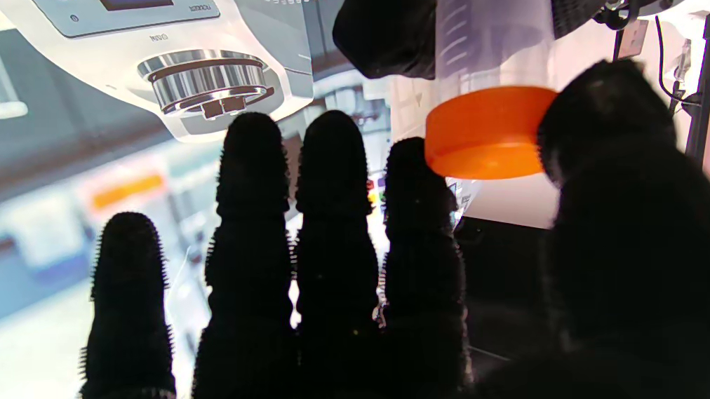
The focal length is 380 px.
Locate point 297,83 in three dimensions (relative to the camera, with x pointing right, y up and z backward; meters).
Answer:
(-0.154, 0.302, -0.995)

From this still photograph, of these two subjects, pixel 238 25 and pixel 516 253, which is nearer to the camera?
pixel 238 25

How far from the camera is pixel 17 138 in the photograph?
1.461ft

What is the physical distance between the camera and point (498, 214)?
13.211ft

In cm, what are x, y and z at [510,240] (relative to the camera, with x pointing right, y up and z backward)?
(150.0, -40.9, -387.1)

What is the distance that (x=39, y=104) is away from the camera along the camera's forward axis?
0.465 meters

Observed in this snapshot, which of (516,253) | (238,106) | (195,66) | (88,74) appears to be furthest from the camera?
(516,253)

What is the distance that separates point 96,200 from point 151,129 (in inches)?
5.69

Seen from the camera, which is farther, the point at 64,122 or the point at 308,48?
the point at 308,48

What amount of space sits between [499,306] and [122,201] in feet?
11.274

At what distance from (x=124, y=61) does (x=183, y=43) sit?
12.8 centimetres

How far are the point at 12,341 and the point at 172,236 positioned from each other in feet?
0.834

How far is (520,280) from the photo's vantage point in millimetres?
3596

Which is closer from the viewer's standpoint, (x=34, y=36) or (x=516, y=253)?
(x=34, y=36)

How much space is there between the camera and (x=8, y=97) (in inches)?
17.16

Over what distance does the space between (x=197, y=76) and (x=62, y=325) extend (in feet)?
1.510

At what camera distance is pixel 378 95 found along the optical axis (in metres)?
1.302

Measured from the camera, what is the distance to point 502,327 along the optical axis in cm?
332.4

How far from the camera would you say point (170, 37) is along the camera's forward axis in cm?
63.7

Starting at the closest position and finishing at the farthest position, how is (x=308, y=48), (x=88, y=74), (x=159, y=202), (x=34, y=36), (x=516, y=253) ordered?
(x=34, y=36) < (x=88, y=74) < (x=159, y=202) < (x=308, y=48) < (x=516, y=253)

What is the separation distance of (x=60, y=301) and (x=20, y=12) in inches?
14.84

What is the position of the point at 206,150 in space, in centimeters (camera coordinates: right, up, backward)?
(-28.1, 9.2, -70.4)

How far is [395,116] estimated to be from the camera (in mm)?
1354
